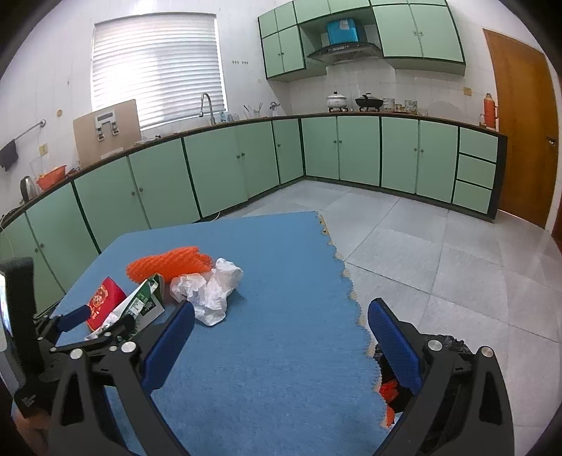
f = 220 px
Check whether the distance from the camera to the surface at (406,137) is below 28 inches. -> No.
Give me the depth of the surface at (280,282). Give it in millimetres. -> ~275 millimetres.
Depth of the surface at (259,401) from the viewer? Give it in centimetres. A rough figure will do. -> ~14 centimetres.
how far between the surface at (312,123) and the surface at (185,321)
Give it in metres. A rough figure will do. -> ~2.40 metres.
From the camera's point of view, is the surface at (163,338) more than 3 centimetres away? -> Yes.
